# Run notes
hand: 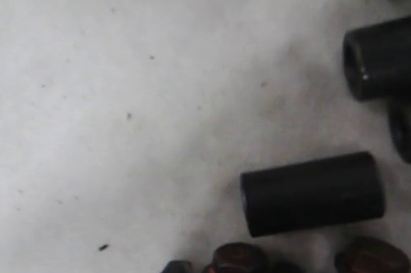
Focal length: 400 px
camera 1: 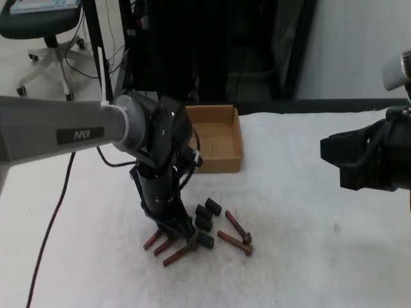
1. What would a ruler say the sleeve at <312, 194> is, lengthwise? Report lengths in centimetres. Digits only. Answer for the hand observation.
3.2
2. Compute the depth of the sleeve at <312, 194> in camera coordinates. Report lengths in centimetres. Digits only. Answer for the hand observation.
9.5
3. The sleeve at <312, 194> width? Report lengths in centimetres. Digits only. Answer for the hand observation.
1.6
